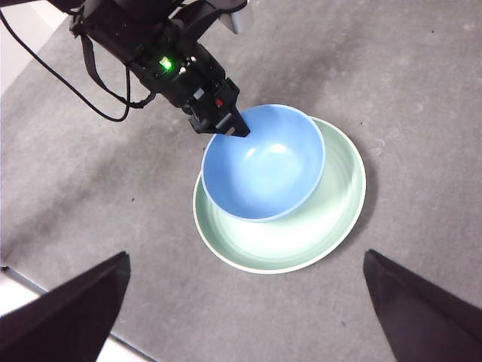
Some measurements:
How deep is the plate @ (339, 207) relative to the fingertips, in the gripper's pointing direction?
about 23.2 cm
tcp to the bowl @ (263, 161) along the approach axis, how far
about 29.0 cm
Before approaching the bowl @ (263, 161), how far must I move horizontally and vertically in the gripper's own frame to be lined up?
right 2.1 cm and down 5.7 cm
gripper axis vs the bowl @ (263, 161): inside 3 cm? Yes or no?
no
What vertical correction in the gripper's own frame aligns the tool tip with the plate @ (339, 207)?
down 9.1 cm
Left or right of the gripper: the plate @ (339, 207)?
right
